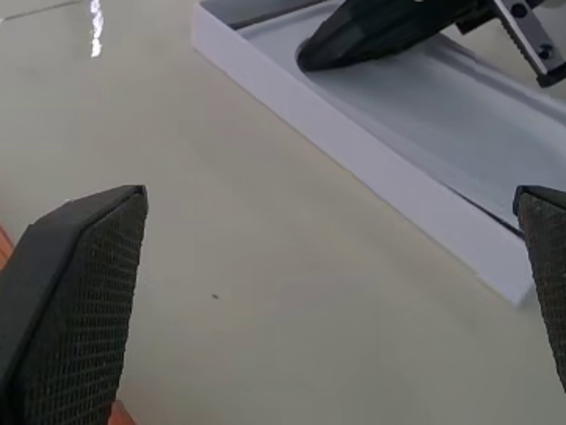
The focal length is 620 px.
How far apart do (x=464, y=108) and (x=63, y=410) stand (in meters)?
0.22

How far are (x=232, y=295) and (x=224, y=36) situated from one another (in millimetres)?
118

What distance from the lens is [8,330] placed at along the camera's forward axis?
62 mm

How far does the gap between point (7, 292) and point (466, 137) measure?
0.687 ft

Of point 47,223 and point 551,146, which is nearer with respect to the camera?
point 47,223

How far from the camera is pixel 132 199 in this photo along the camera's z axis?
96 millimetres

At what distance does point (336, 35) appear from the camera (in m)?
0.26

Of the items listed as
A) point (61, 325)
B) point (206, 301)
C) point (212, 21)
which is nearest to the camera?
point (61, 325)

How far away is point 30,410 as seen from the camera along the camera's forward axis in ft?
0.20

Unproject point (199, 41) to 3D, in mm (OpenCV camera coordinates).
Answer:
(-37, -76, 270)

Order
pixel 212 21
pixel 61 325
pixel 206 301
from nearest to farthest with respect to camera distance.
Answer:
pixel 61 325, pixel 206 301, pixel 212 21

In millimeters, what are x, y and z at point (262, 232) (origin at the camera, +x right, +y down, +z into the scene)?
(-7, 6, 207)

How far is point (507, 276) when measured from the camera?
20.2 centimetres

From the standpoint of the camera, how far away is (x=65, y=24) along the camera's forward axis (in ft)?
0.89

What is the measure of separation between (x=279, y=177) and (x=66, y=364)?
0.533 ft

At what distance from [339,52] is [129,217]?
7.23 inches

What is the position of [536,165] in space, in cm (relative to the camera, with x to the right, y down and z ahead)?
(9.8, -1.8, 23.7)

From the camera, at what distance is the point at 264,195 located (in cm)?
22.0

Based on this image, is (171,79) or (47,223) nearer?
(47,223)

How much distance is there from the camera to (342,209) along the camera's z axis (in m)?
0.22

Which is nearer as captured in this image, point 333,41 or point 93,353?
point 93,353

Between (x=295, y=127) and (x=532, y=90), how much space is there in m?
0.10

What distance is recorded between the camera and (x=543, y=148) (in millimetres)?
244
